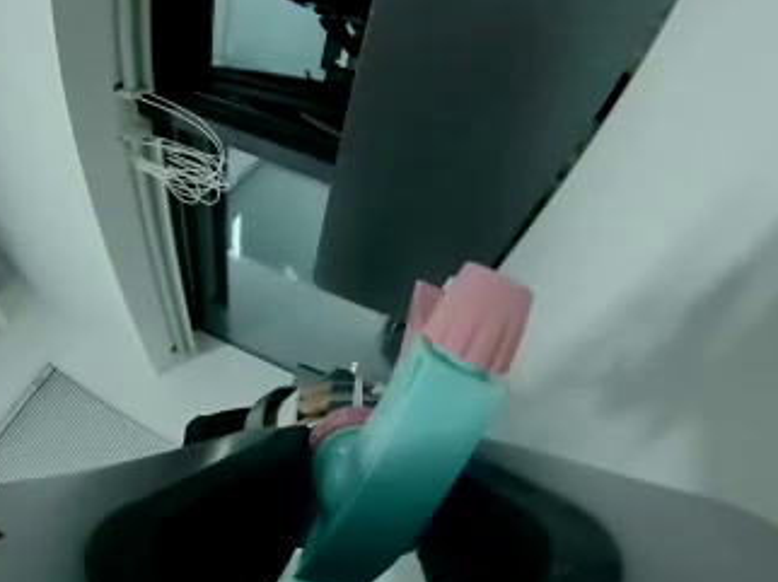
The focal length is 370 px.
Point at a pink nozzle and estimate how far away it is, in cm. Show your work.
Pixel: (474, 317)
Edges: (450, 356), (491, 268)
Apparent span = sqrt((491 - 450)^2 + (356 - 268)^2) = 97 px
Actual span: about 1.8 cm
Depth = focal length * actual span / apparent span = 370 * 1.8 / 97 = 6.9 cm
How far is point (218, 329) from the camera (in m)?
1.979
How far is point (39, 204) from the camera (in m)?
1.070
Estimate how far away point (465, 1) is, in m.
0.267
